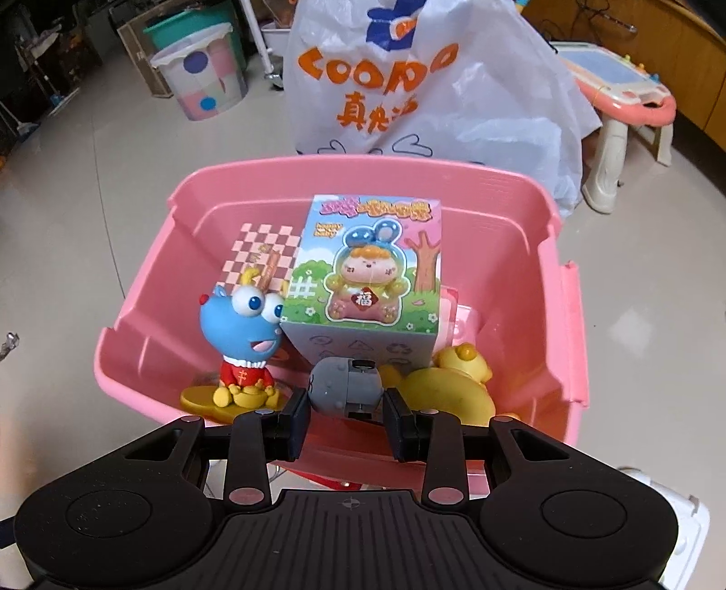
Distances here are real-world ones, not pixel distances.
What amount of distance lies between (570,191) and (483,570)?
1.320ft

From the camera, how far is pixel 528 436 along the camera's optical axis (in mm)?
76

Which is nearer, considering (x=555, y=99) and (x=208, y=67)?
(x=555, y=99)

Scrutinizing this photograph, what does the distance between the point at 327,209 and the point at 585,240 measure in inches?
13.17

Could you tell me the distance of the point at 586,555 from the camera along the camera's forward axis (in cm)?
3.4

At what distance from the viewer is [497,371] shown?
21.8cm

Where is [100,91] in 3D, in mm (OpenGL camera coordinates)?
(-1352, 1227, -1158)

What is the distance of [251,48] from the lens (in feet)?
2.41

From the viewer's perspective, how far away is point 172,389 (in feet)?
0.74

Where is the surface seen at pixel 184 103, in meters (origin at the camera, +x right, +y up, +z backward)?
(-0.356, 0.461, -0.566)

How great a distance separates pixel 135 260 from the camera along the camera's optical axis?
43.4cm

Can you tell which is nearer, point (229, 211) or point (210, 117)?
point (229, 211)

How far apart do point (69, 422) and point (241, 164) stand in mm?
413

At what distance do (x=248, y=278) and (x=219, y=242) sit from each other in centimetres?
11.4

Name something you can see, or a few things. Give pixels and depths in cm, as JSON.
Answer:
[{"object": "yellow duck", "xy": [454, 386], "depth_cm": 17.9}, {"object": "grey toy", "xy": [343, 386], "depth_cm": 13.1}, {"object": "pink bin", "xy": [150, 318], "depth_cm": 20.9}]

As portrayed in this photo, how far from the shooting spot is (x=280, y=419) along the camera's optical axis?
0.328ft

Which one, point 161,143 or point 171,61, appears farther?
point 161,143

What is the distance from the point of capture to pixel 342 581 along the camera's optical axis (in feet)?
0.12
